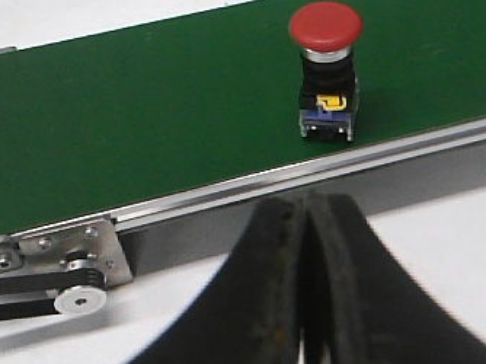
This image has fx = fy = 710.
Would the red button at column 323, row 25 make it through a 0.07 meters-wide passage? yes
